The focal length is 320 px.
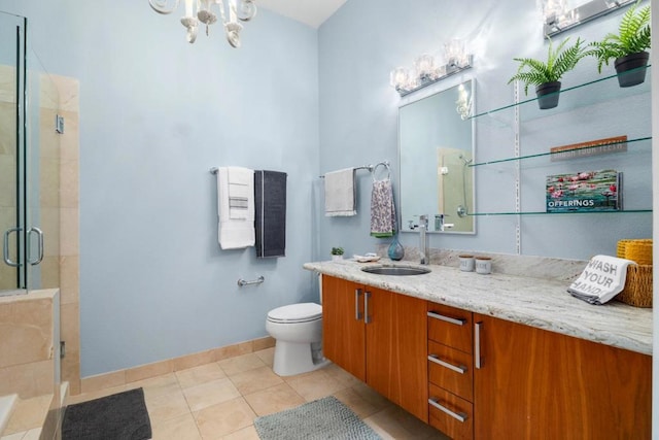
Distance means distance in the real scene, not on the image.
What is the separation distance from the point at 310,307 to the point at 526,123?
1836 mm

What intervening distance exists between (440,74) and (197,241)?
2.09 metres

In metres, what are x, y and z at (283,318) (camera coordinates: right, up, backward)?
(-0.32, -0.69, -2.21)

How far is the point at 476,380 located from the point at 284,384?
4.52 ft

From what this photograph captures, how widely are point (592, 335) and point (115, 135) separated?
269 cm

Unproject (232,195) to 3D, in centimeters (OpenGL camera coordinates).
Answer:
(-77, 20, -250)

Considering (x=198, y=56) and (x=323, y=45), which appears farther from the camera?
(x=323, y=45)

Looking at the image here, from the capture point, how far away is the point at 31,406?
1.45 metres

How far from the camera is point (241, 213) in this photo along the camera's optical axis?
255 centimetres

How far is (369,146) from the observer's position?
2.54 meters

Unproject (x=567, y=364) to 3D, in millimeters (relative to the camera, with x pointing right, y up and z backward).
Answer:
(696, -421, -923)

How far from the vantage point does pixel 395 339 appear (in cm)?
152

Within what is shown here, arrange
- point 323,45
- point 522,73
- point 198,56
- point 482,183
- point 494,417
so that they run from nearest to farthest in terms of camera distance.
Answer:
point 494,417 → point 522,73 → point 482,183 → point 198,56 → point 323,45

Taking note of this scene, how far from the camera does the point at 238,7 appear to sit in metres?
2.53

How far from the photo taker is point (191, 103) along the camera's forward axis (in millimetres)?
2445

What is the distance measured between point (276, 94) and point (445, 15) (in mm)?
1497

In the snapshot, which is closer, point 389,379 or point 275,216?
point 389,379

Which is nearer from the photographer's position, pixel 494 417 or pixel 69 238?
pixel 494 417

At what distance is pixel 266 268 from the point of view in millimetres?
2770

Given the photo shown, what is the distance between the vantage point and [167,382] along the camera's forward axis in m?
2.20

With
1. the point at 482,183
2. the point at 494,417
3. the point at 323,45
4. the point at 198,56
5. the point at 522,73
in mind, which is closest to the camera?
the point at 494,417

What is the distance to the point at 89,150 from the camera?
6.84 feet

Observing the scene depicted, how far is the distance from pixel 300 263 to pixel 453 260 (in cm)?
148
